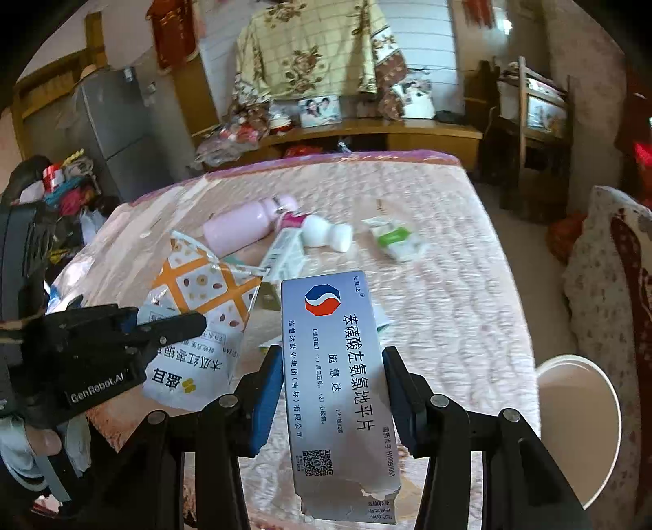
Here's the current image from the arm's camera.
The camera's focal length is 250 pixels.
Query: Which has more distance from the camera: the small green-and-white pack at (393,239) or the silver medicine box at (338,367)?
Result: The small green-and-white pack.
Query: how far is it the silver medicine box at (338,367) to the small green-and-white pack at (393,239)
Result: 26.1 centimeters.
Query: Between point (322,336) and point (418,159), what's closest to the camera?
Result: Point (322,336).
